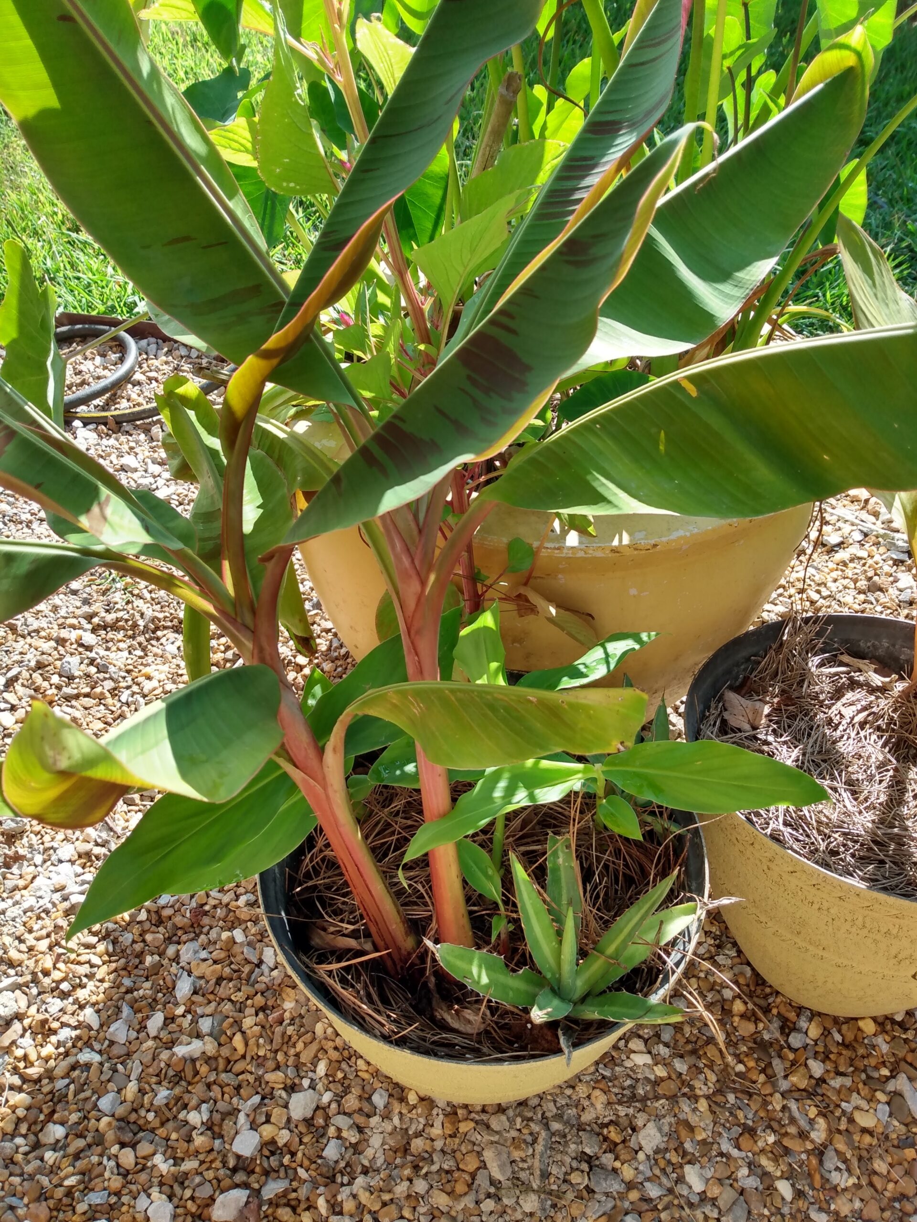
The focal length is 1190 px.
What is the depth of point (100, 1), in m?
0.71
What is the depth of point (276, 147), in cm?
91.1
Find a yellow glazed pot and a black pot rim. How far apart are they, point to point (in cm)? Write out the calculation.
Yellow glazed pot: pixel (598, 585), depth ≈ 106.7 cm
Black pot rim: pixel (313, 986), depth ≈ 98.7 cm
Offset in the image plane ≈ 41.6 cm
Depth offset = 106.7 - 98.7 = 8.0 cm
Total distance = √(offset in the image plane² + depth offset²) = √(41.6² + 8.0²) = 42.4 cm
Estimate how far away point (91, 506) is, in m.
0.72
